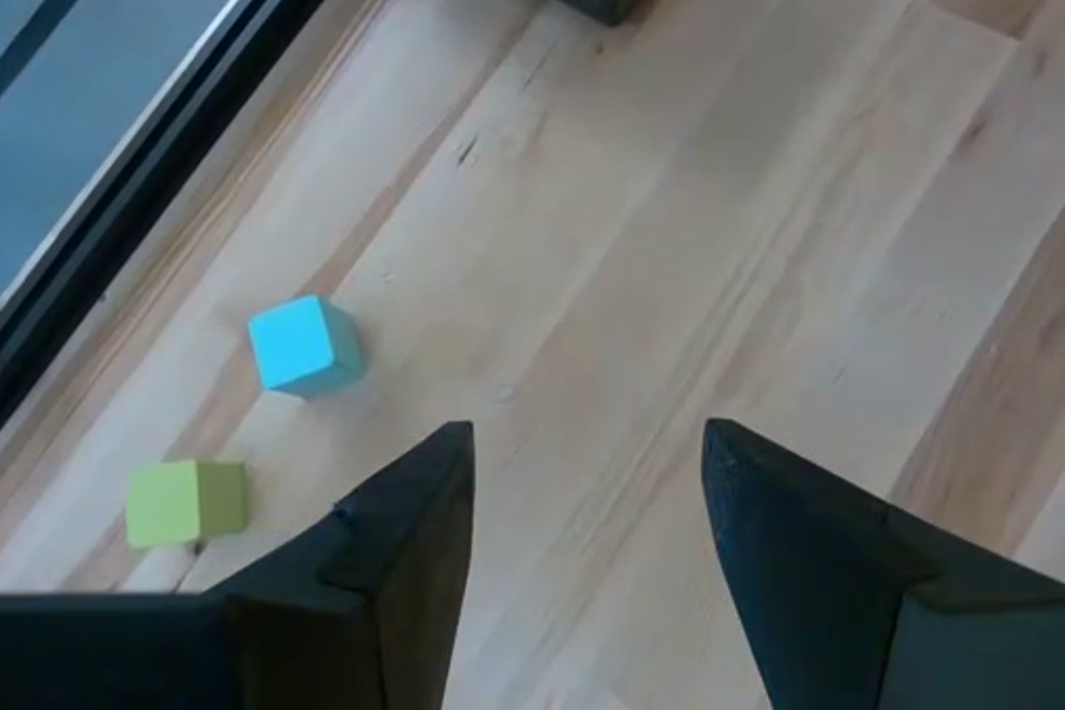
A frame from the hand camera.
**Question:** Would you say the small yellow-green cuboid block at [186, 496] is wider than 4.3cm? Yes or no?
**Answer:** no

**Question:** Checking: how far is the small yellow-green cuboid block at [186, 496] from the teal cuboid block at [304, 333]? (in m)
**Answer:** Around 0.07m, point to point.

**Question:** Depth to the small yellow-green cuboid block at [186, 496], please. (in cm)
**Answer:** 25cm from the camera.

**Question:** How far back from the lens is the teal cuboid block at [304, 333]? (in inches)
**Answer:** Estimated at 10in.

